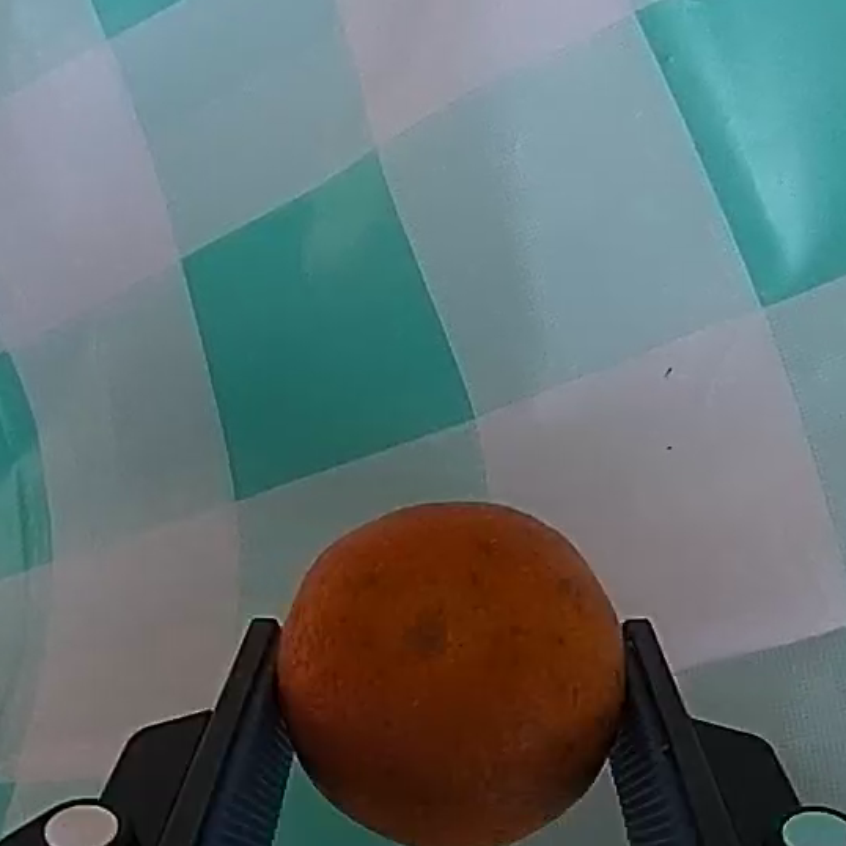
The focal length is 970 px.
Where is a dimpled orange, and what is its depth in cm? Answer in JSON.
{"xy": [447, 648], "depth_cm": 9.7}
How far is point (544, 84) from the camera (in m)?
0.167
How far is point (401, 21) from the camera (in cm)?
17.9
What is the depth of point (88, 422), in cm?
21.9
